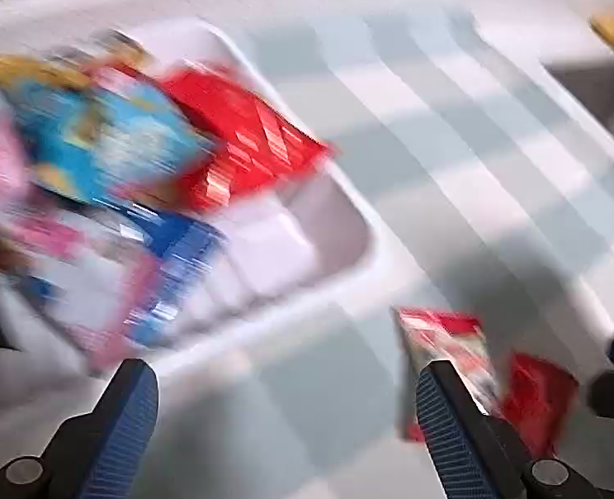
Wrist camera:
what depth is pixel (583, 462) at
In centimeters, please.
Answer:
23 cm
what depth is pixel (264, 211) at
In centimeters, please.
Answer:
30 cm
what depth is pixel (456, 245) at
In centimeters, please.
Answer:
32 cm
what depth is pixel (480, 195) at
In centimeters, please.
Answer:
36 cm
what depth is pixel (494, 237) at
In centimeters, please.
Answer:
34 cm
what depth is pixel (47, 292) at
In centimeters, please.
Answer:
21 cm
